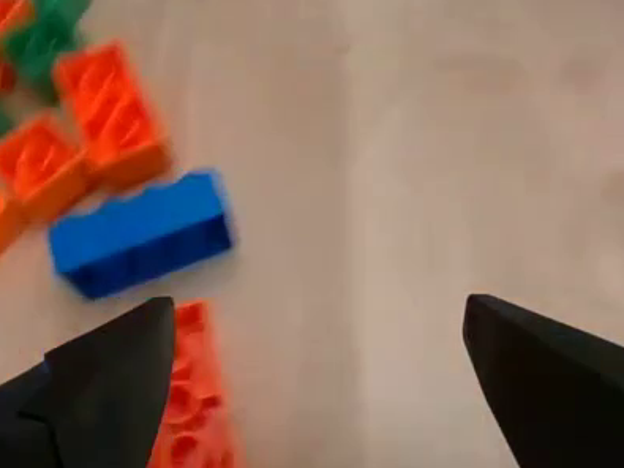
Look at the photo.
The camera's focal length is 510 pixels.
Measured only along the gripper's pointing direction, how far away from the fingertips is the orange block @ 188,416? About 0.039m along the axis.
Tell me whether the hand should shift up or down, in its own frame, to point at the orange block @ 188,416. You'd move down.
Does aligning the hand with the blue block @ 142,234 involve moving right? No
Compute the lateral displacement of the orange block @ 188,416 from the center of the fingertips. Should be 0.039m left.
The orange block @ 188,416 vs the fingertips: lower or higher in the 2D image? The orange block @ 188,416 is lower in the 2D image.
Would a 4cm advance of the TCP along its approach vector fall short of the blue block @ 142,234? Yes
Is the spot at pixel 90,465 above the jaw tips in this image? No.
